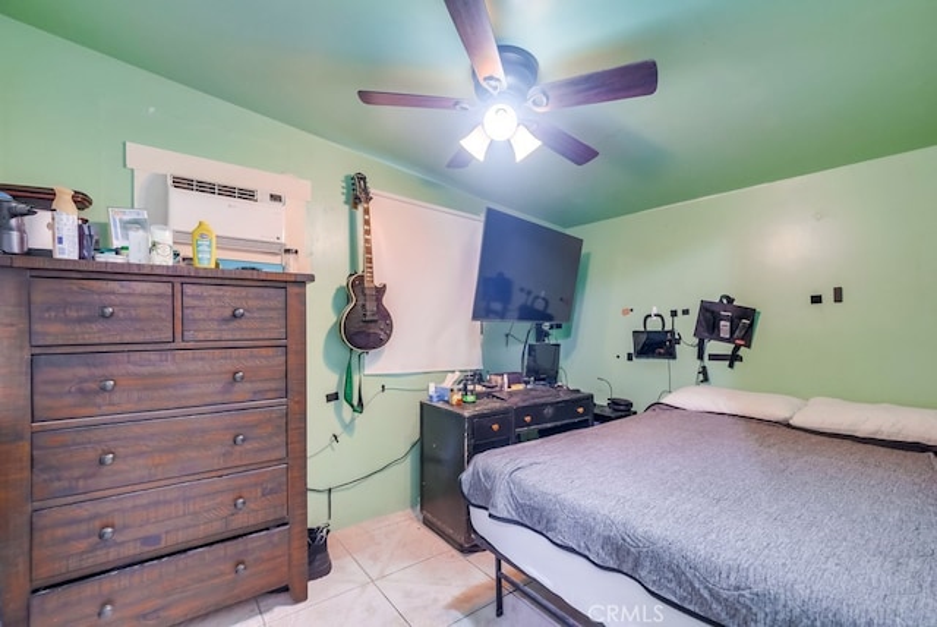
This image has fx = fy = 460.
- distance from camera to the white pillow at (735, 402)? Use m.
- around 2.221 metres
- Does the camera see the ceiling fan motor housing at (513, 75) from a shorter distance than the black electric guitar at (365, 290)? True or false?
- true
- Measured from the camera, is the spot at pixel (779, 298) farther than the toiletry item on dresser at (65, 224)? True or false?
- true
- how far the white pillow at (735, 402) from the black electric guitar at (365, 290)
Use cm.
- around 189.1 centimetres
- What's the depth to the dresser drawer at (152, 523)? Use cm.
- around 148.3 centimetres
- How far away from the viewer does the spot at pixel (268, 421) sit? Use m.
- around 1.670 metres
